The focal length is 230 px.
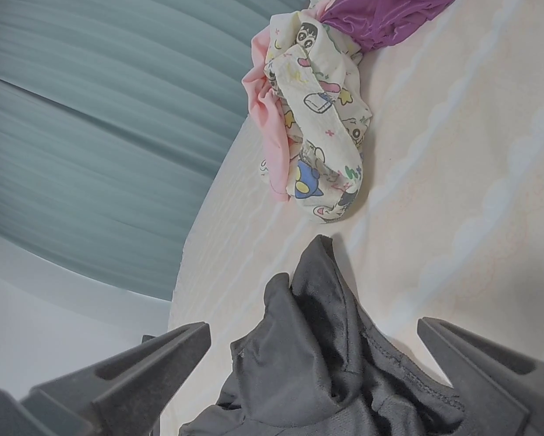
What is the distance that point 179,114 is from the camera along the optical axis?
1.427m

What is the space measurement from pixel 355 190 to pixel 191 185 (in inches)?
68.63

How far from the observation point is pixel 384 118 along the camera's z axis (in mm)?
194

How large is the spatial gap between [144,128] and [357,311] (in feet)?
5.728

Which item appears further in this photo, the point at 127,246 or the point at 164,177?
the point at 127,246

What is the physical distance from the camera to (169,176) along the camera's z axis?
1.684 meters

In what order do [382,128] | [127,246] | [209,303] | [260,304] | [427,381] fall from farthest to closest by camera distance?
[127,246] → [209,303] → [260,304] → [382,128] → [427,381]

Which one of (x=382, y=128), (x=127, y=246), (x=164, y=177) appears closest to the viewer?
(x=382, y=128)

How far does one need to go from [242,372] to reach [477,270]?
0.820 ft

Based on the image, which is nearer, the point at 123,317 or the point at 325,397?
the point at 325,397

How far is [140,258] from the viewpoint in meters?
2.116

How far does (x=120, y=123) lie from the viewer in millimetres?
1386

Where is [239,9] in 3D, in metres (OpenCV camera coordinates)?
(-0.243, -1.243, 1.078)

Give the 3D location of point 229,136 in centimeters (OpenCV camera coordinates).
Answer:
(-30.8, -56.8, 156.1)

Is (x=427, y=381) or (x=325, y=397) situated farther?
(x=325, y=397)

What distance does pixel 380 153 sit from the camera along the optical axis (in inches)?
7.23

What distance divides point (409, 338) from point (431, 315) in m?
0.020

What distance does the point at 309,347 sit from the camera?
14.7 cm

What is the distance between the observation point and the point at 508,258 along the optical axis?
0.075 metres

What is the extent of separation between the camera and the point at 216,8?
1.056 metres

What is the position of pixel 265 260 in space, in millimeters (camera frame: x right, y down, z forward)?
(-10, 61, 325)

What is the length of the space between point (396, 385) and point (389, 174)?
0.152 meters

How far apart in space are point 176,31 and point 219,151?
0.849 m
